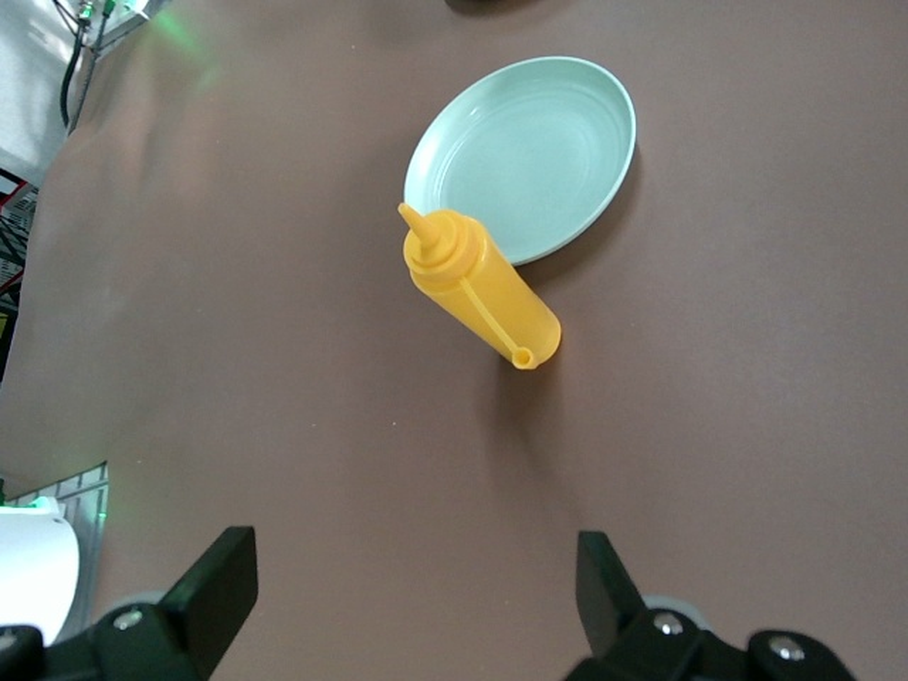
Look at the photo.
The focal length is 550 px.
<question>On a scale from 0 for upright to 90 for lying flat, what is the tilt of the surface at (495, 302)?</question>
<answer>0 degrees</answer>
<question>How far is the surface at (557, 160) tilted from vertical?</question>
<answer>88 degrees</answer>
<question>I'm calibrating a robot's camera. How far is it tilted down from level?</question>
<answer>55 degrees</answer>
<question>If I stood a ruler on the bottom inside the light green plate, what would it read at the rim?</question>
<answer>2.2cm</answer>
